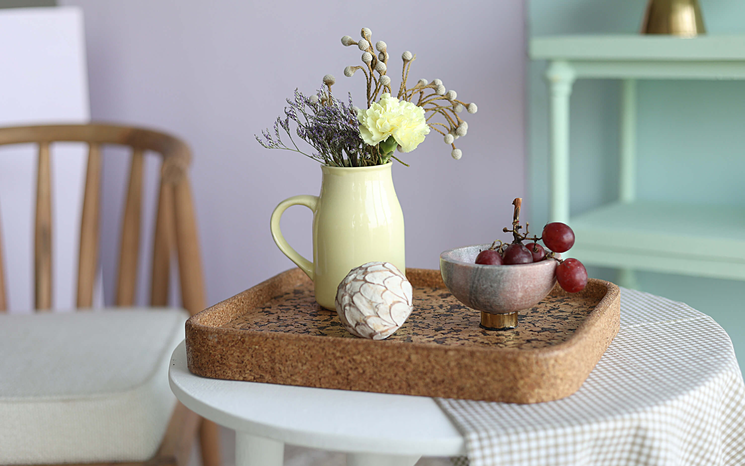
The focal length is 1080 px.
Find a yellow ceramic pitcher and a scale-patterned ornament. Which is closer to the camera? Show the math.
Yellow ceramic pitcher: at (347, 227), depth ≈ 118.8 cm
Scale-patterned ornament: at (374, 300), depth ≈ 107.5 cm
Depths: 107.5 < 118.8
Closer: scale-patterned ornament
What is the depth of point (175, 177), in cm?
175.3
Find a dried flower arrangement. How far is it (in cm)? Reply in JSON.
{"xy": [375, 120], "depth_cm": 112.7}
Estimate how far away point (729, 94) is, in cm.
171.7
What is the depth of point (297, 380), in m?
1.062
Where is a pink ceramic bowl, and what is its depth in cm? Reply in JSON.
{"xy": [495, 281], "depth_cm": 106.9}
